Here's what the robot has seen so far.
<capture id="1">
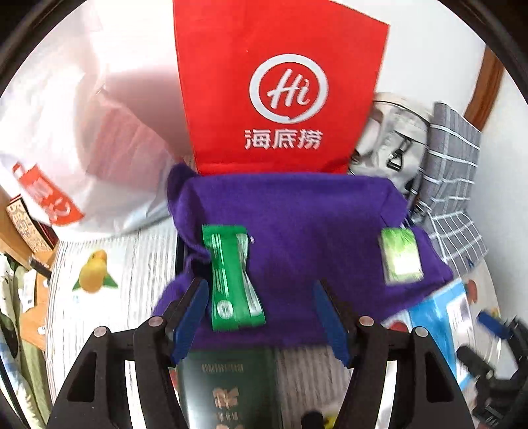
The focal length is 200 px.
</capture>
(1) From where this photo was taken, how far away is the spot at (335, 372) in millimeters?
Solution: 170
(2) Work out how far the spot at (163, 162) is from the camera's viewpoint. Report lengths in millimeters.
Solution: 228
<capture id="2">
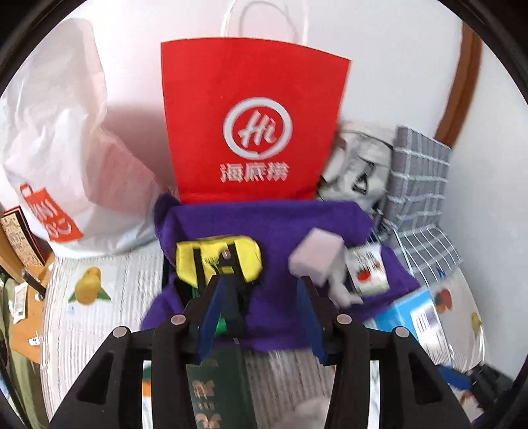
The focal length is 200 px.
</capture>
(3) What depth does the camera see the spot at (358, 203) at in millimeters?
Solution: 357
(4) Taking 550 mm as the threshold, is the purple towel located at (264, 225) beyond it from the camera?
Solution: No
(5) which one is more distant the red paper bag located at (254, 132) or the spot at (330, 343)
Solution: red paper bag located at (254, 132)
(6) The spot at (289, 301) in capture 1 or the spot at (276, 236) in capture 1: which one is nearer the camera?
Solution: spot at (289, 301) in capture 1
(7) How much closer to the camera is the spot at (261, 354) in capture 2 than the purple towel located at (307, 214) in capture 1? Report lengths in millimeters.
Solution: 68
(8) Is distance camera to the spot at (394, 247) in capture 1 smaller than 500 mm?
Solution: Yes
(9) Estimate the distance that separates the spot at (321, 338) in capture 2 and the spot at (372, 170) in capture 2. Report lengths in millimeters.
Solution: 348
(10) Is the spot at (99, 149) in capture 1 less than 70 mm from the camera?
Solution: No
